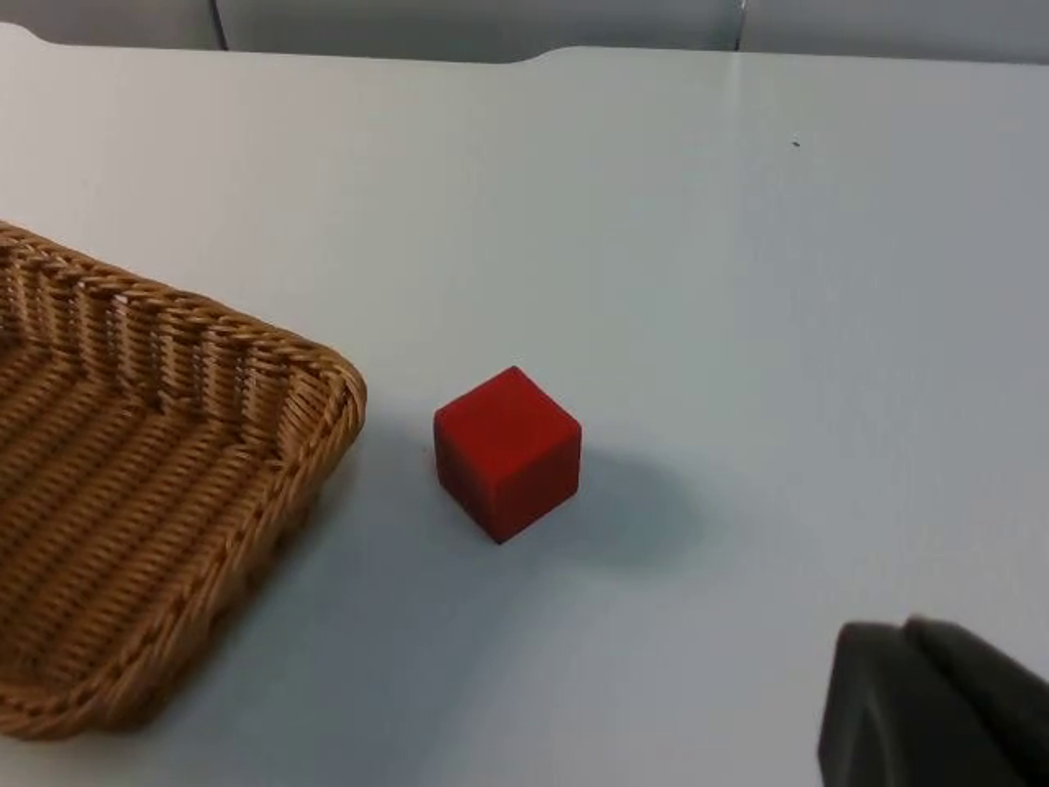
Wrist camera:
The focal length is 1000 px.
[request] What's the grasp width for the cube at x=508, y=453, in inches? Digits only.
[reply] 2.8
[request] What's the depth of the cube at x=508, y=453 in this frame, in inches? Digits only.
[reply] 17.4
